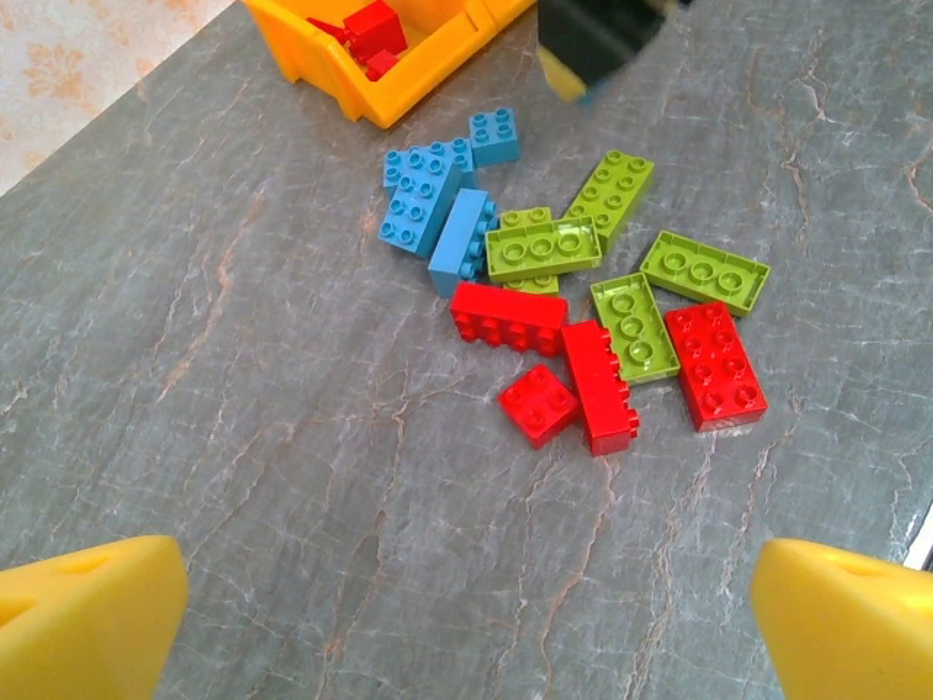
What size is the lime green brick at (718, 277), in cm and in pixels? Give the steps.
True size ≈ 6.3 cm
Endpoints: (649, 253), (758, 292)
Size in pixels = sqrt((758 - 649)^2 + (292 - 253)^2) = 116 px
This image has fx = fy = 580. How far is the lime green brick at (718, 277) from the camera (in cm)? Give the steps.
Depth = focal length * true size / size in pixels = 580 * 6.3 / 116 = 31.5 cm
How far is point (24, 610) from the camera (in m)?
0.068
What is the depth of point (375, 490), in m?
0.317
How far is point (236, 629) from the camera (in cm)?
29.8
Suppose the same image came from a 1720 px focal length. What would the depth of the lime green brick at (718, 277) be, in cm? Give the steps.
Depth = focal length * true size / size in pixels = 1720 * 6.3 / 116 = 93.4 cm
